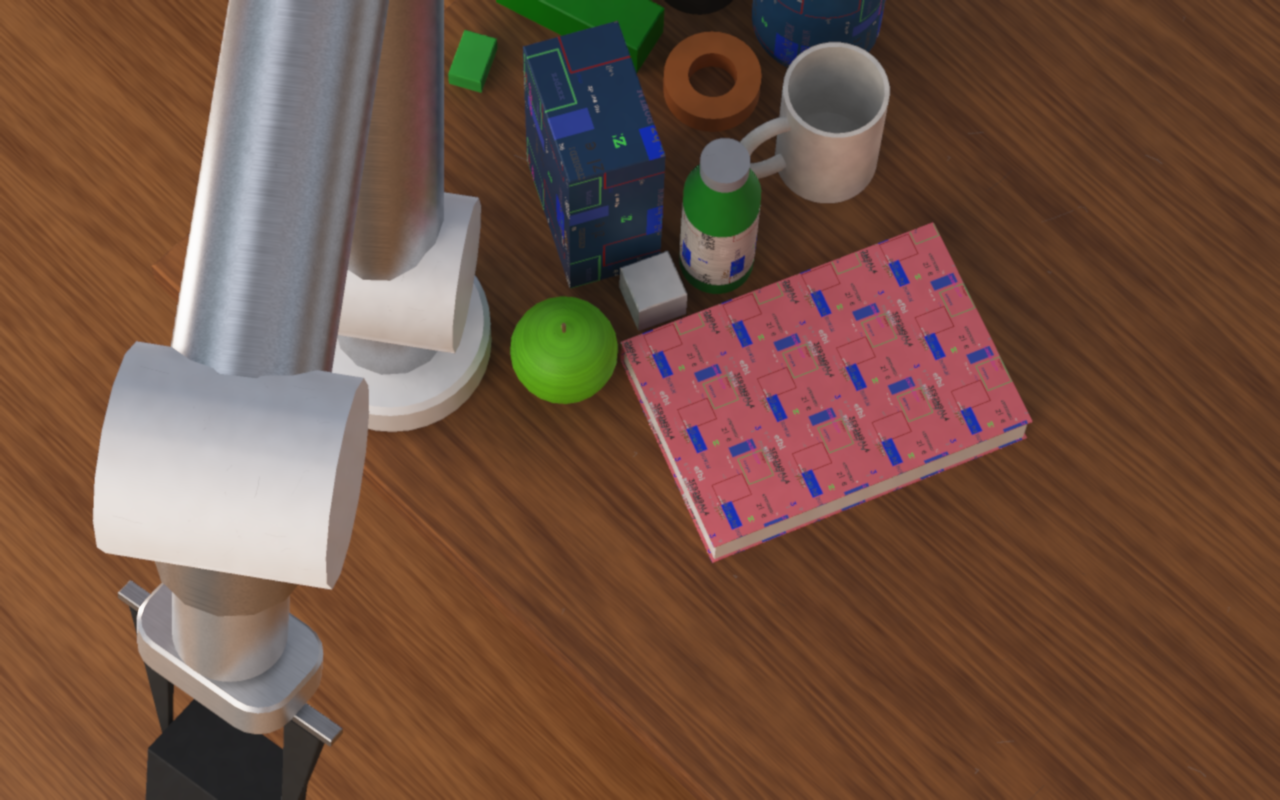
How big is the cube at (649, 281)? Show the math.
Real size: about 4.1 cm
Endpoints: (642, 260), (664, 321)
Apparent size = sqrt((664 - 642)^2 + (321 - 260)^2) = 65 px
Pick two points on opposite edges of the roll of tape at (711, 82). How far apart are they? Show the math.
Real size: about 6.2 cm
Endpoints: (664, 82), (760, 82)
Apparent size = 760 - 664 = 96 px
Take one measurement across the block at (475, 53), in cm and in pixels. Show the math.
Real size: about 3.7 cm
Endpoints: (463, 87), (482, 35)
Apparent size = sqrt((482 - 463)^2 + (87 - 35)^2) = 55 px
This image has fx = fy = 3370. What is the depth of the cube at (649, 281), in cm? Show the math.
Depth = focal length * real size / apparent size = 3370 * 4.1 / 65 = 212.6 cm
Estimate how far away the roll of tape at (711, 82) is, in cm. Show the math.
Depth = focal length * real size / apparent size = 3370 * 6.2 / 96 = 217.6 cm
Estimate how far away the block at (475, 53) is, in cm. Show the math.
Depth = focal length * real size / apparent size = 3370 * 3.7 / 55 = 226.7 cm
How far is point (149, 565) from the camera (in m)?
3.067
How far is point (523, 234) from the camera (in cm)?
216.7
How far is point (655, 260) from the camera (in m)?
2.126
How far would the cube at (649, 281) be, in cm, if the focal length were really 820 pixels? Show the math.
Depth = focal length * real size / apparent size = 820 * 4.1 / 65 = 51.7 cm
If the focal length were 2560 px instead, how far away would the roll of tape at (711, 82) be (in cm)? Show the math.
Depth = focal length * real size / apparent size = 2560 * 6.2 / 96 = 165.3 cm
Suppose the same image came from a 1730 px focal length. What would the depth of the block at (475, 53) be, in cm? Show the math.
Depth = focal length * real size / apparent size = 1730 * 3.7 / 55 = 116.4 cm
